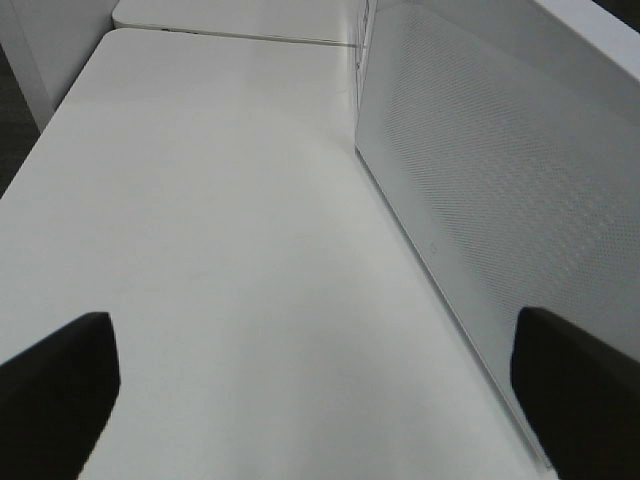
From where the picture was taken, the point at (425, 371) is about 0.377 metres away.
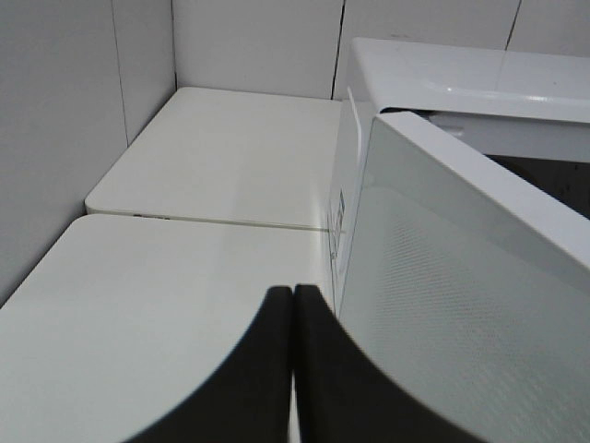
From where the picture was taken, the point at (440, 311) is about 0.261 metres away.
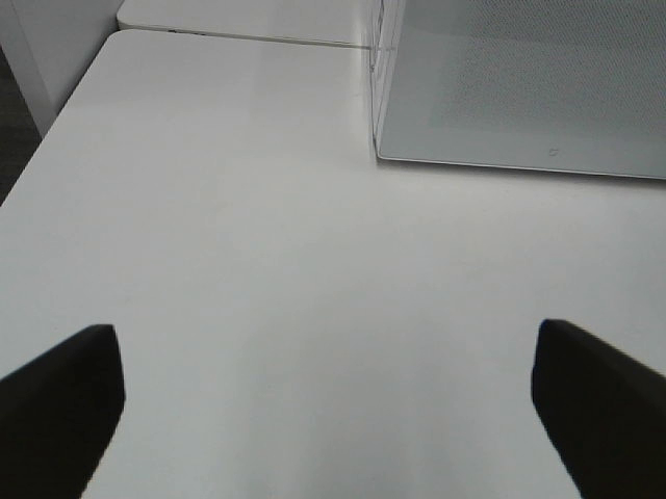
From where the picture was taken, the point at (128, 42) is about 0.667 metres away.
